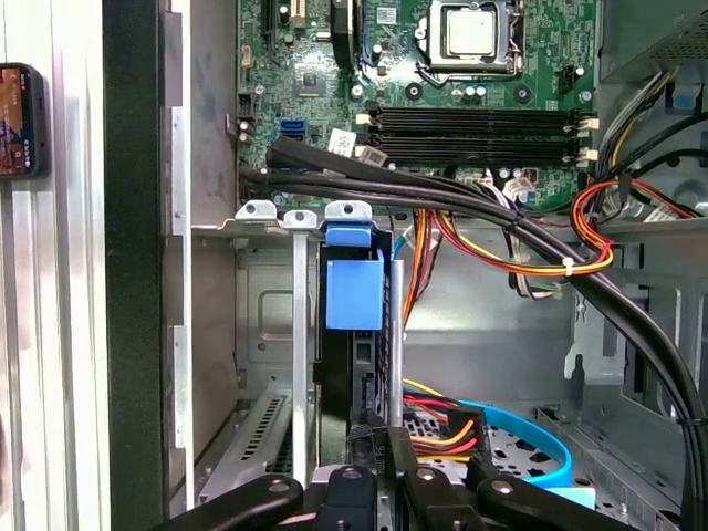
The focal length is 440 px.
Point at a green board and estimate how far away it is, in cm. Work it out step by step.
Pixel: (559, 27)
Edge pixels: (239, 82), (592, 82)
Apparent size = 592 − 239 = 353 px
Actual size ≈ 24.2 cm
Depth = focal length × actual size / apparent size = 440 × 24.2 / 353 = 30.2 cm
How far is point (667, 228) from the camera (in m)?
0.22
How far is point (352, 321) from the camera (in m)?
0.16
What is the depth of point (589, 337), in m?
0.26
